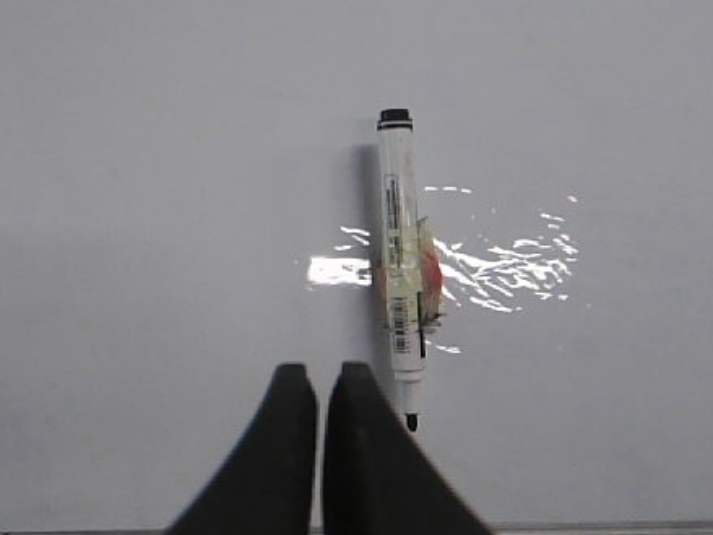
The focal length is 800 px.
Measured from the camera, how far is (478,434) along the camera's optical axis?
369mm

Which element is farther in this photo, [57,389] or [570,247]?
[570,247]

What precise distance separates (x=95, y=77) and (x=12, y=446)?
16.0 cm

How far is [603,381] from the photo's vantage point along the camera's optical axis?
37.7cm

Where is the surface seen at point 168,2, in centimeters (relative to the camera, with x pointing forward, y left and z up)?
(34.6, 8.4, 11.8)

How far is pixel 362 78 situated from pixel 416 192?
2.26 inches

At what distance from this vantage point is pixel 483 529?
0.249ft

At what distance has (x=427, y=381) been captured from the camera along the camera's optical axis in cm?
36.5

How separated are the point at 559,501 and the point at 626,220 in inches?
5.13

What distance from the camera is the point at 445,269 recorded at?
36.6cm

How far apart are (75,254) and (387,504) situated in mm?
291

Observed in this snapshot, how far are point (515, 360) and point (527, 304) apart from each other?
0.03 meters

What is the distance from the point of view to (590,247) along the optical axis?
376 mm

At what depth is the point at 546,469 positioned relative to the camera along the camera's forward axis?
0.37 m

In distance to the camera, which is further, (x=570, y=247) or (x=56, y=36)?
(x=570, y=247)

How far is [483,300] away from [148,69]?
0.598ft

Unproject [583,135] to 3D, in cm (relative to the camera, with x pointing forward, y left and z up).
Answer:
(37.5, -10.6, 6.1)

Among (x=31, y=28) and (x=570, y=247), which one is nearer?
(x=31, y=28)

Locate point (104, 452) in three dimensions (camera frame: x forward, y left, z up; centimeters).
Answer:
(34.5, 10.7, -7.8)

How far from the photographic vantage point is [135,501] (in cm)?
34.7

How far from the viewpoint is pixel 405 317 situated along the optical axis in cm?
34.0
